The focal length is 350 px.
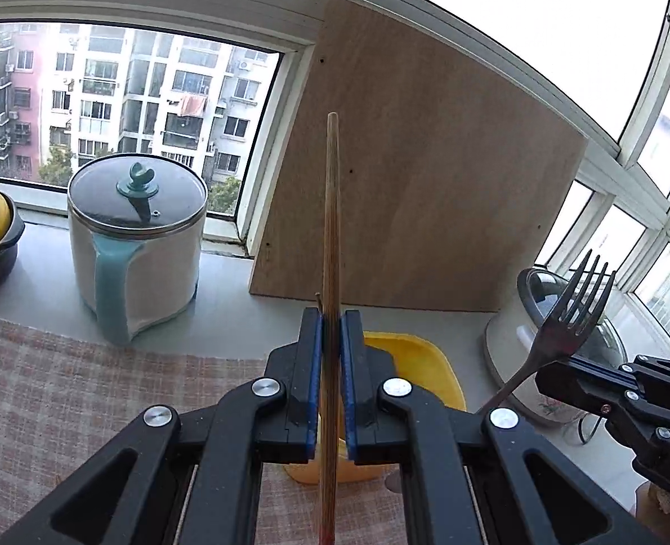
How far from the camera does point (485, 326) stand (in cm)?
63.6

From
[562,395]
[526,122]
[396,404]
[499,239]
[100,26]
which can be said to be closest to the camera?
[396,404]

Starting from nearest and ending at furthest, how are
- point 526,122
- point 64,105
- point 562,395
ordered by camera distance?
1. point 562,395
2. point 64,105
3. point 526,122

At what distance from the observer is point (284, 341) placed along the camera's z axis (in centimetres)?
44.7

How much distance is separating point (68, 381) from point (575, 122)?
0.972 meters

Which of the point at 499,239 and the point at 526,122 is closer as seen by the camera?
the point at 526,122

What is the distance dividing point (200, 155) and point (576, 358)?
20.53 inches

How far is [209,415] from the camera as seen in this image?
3.00 inches

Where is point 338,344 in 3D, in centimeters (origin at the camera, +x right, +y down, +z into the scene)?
(0.1, 2.5, 11.9)

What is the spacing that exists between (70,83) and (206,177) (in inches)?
10.83

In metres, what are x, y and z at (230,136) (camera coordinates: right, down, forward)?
(-0.156, -0.200, 0.473)

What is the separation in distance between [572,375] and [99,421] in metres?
0.378

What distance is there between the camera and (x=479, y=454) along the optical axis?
2.63 inches

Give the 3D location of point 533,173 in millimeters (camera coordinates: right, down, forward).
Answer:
(344, -160, 511)

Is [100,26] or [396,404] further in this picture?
[100,26]

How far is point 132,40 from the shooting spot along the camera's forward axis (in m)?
0.329

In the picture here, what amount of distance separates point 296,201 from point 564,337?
1.168ft

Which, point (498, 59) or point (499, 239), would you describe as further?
point (499, 239)

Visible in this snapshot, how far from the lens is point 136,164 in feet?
1.041

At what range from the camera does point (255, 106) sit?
45.0 cm

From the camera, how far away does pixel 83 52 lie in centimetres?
31.4

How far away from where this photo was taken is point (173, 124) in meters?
0.437

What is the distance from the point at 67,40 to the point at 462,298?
0.786 m
